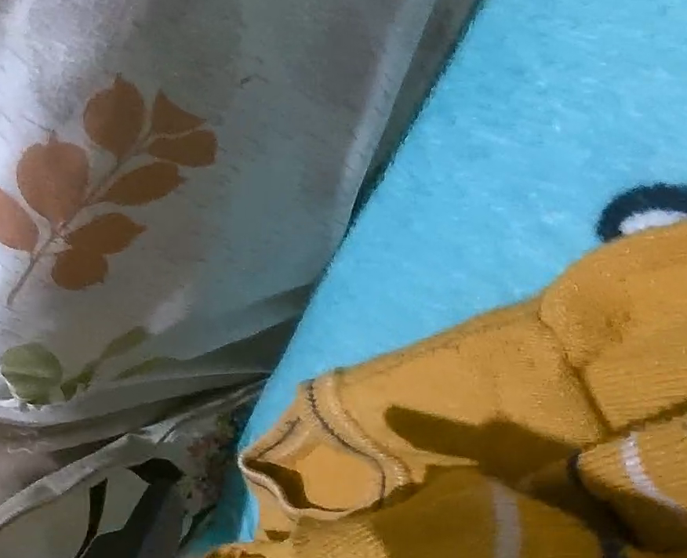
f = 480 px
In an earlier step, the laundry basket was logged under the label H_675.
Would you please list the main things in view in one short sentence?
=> A mustard knitted garment, a bright blue fuzzy fabric and a pale leaf-print fabric are in view.
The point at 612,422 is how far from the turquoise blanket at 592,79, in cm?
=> Roughly 8.5 cm.
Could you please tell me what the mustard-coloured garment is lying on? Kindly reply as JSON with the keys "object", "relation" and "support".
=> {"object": "mustard-coloured garment", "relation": "on", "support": "turquoise fuzzy fabric"}
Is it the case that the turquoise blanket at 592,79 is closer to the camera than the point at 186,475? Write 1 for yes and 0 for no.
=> 1
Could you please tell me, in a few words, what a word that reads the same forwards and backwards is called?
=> A palindrome
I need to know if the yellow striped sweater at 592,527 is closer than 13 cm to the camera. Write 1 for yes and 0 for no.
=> 1
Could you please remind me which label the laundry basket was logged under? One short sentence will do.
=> The laundry basket was logged under the label H_675.
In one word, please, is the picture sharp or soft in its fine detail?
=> Soft
